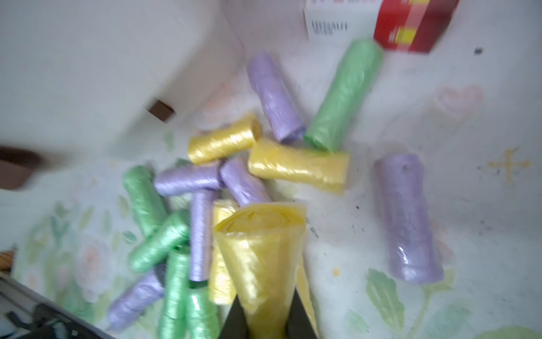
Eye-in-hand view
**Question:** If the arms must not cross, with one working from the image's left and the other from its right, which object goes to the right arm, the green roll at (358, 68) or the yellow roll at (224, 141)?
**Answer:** the green roll

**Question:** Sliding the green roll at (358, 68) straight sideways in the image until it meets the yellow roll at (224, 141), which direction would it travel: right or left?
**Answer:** left

